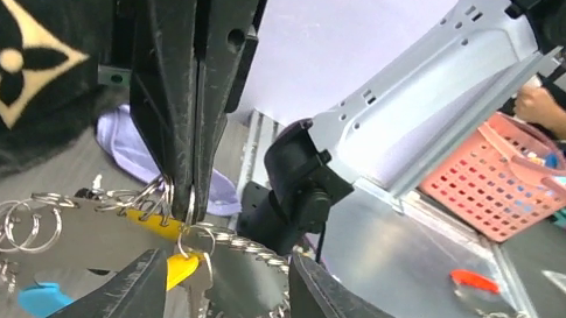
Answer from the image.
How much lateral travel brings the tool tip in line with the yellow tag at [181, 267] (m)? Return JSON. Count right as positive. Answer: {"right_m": -0.020}
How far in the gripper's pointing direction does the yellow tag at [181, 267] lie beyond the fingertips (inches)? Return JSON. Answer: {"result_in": 1.0}
